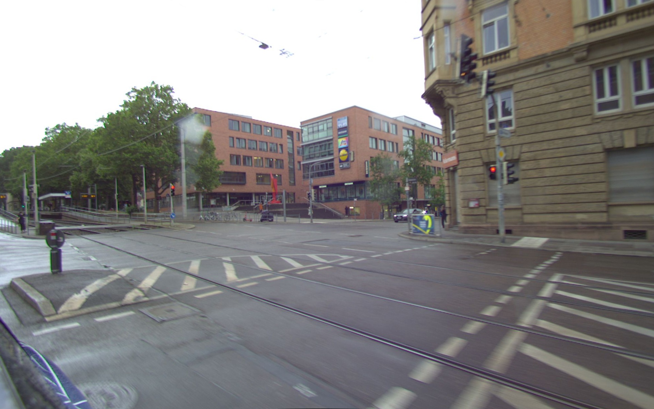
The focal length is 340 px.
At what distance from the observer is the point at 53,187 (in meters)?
66.4

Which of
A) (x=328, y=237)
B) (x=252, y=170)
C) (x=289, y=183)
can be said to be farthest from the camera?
(x=289, y=183)

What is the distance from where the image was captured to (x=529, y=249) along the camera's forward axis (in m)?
12.4

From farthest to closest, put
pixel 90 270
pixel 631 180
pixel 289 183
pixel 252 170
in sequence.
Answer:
1. pixel 289 183
2. pixel 252 170
3. pixel 631 180
4. pixel 90 270

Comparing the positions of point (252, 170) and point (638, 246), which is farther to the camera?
point (252, 170)

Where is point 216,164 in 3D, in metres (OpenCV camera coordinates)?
(-15.69, -5.56, 50.41)

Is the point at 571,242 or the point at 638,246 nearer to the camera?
the point at 638,246

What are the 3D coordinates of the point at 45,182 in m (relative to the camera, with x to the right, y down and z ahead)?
(-53.52, -3.98, 65.69)

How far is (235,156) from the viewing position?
6474 centimetres

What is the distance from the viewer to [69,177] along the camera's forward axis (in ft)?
225

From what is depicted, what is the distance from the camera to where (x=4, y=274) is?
932cm

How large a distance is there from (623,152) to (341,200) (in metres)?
44.5

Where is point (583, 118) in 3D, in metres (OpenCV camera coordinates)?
(10.47, -3.29, 13.62)

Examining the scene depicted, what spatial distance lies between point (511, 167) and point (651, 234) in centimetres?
534

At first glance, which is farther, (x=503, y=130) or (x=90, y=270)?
(x=503, y=130)

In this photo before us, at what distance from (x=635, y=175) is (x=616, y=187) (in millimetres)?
702

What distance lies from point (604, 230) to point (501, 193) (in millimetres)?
4057

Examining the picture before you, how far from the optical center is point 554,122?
14.3 m

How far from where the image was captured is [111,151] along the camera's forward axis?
39289 millimetres

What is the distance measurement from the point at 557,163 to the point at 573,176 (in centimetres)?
75

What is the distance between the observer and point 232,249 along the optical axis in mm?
14025

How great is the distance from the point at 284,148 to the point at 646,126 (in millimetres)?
65625

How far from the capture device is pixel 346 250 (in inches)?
499
